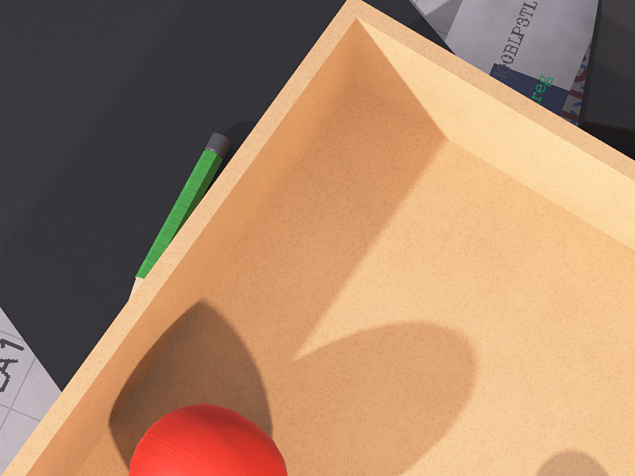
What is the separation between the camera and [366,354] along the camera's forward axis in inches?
33.15

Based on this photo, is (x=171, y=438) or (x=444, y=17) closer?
(x=171, y=438)

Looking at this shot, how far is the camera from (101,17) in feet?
2.965

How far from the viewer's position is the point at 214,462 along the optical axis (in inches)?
29.75

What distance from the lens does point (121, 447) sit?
0.829 meters

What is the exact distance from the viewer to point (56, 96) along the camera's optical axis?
0.890 metres

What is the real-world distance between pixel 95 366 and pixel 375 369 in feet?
0.460

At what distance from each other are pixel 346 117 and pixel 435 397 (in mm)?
145

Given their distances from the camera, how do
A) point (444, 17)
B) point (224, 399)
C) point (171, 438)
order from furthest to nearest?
point (444, 17) > point (224, 399) > point (171, 438)

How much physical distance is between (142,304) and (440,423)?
152 millimetres

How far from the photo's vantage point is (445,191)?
86.8 centimetres

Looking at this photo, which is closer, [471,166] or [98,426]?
[98,426]

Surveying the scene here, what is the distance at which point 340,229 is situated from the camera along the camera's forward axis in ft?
2.829

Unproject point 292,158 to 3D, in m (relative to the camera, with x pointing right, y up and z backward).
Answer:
(-0.012, 0.038, -0.859)

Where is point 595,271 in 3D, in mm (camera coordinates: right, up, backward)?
(130, -16, -854)

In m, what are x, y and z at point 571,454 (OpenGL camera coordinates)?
(0.115, -0.098, -0.825)

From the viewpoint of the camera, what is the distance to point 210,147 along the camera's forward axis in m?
0.869

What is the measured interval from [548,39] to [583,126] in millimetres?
69

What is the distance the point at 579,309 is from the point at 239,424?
0.178m

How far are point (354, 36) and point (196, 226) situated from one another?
0.398 ft

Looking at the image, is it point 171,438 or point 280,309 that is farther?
point 280,309

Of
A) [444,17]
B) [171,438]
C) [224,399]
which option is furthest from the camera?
[444,17]

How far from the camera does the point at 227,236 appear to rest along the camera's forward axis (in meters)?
0.831
